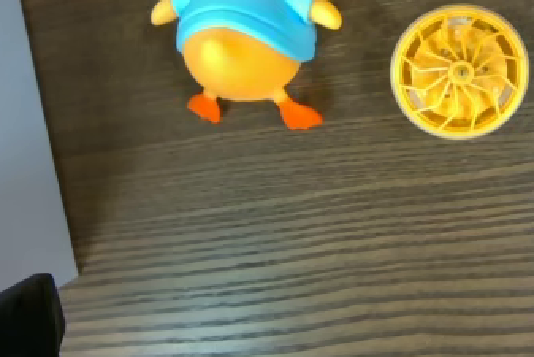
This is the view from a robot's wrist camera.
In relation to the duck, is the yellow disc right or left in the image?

Right.

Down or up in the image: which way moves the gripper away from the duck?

Down.

